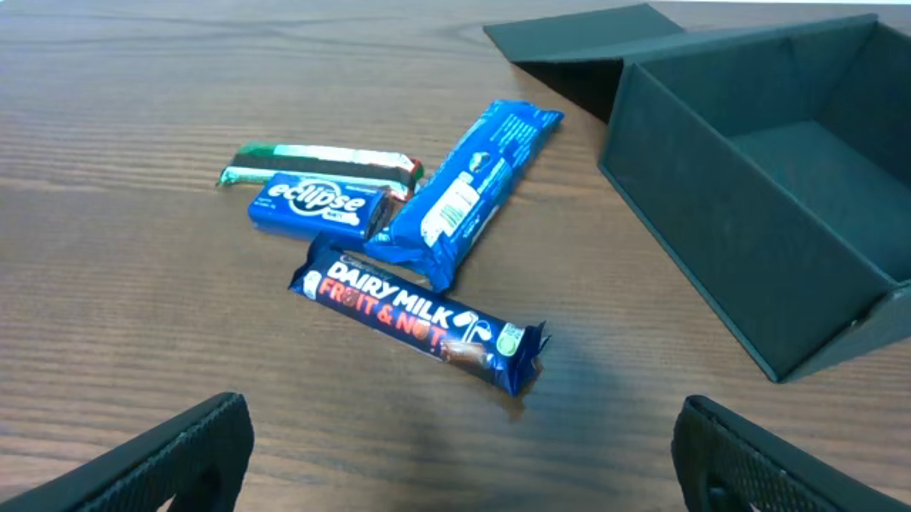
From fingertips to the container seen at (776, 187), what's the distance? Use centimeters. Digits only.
19.0
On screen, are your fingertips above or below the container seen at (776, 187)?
below
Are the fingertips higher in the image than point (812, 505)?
yes
